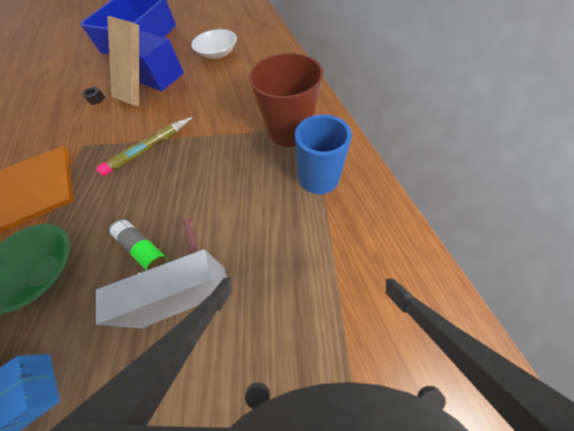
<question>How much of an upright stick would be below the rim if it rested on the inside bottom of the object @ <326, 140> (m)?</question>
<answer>around 0.07 m</answer>
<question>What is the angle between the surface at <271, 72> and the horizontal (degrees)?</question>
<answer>around 81°</answer>
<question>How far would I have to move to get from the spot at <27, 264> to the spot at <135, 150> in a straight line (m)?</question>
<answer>around 0.17 m</answer>
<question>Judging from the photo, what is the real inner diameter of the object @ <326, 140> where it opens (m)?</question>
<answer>around 0.05 m</answer>
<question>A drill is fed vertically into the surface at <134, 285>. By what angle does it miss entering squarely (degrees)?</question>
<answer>around 0°</answer>
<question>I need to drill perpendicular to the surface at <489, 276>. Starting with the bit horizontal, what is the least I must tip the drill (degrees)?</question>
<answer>around 0°</answer>
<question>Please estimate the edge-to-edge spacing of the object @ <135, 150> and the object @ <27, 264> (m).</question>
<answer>around 0.08 m</answer>
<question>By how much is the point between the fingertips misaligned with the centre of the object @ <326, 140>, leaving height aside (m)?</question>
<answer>around 0.15 m</answer>
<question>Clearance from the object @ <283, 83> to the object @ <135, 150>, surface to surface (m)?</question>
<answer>around 0.11 m</answer>
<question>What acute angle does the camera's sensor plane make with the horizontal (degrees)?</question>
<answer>around 28°</answer>
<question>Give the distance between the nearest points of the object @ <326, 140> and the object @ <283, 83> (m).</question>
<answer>around 0.02 m</answer>
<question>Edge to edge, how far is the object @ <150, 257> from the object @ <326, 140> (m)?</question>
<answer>around 0.17 m</answer>
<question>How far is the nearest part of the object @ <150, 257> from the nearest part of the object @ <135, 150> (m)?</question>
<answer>around 0.09 m</answer>
